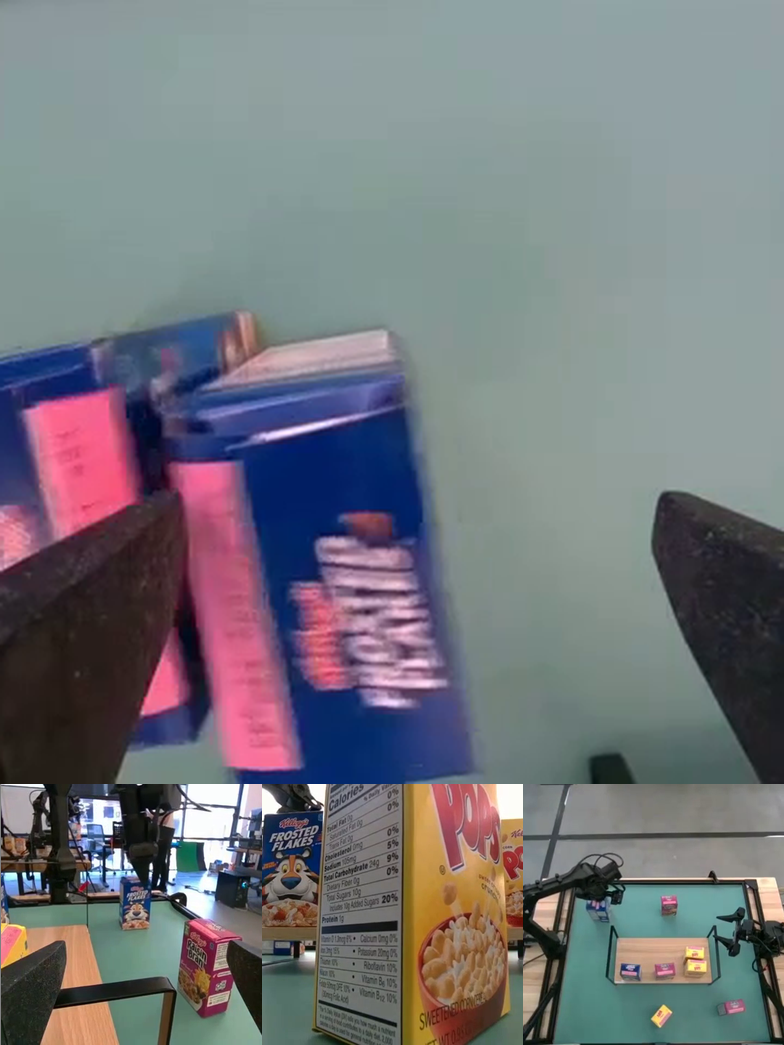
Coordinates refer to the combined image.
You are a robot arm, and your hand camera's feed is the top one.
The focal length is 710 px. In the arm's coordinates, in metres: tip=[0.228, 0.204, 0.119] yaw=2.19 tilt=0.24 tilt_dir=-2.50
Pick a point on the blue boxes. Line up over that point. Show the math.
Blue boxes: pixel (331, 567)
Spot straight below the gripper: (422, 515)
Error right in the picture ≈ -0.015 m
Error up in the picture ≈ -0.009 m
Picture right, in the arm's axes = (cos(yaw), sin(yaw)) = (cos(2.19), sin(2.19)) = (-0.580, 0.814)
Picture up, in the arm's axes = (-sin(yaw), cos(yaw)) = (-0.814, -0.580)
Move = error right × picture right + error up × picture up = -0.015 × (-0.580, 0.814) + (-0.009) × (-0.814, -0.580) = (0.016, -0.007) m
Goal = tip + move = (0.228, 0.204) + (0.016, -0.007) = (0.244, 0.197) m
Distance to move = √(0.016² + (-0.007)²) = 0.017 m
Lined up before moving (within 0.02 m)? 0.017 < 0.02, so yes
